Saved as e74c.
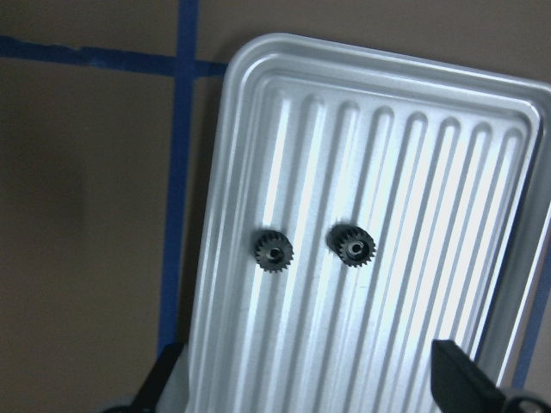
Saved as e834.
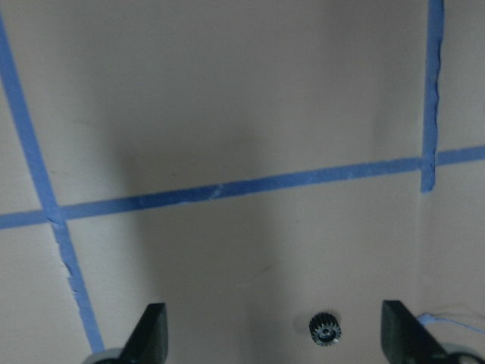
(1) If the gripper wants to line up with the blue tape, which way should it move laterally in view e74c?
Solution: right
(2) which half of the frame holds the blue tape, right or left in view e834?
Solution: left
